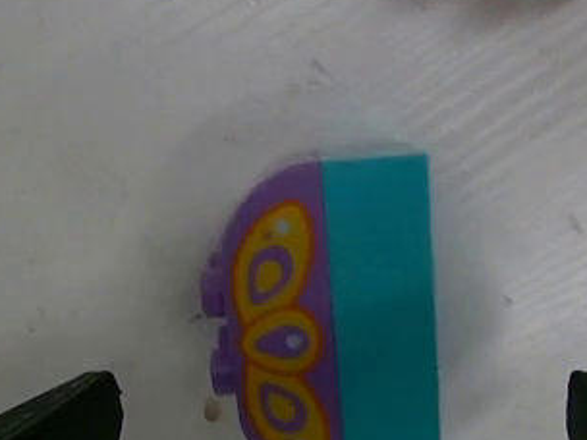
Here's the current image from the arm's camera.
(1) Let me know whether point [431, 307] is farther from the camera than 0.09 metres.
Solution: Yes.
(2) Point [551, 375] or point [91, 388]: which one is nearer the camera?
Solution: point [91, 388]
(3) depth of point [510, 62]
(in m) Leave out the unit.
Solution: 0.161
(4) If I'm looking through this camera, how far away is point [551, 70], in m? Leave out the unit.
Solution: 0.162
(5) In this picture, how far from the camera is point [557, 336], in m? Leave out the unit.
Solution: 0.171
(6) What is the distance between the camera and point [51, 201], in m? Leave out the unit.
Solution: 0.165
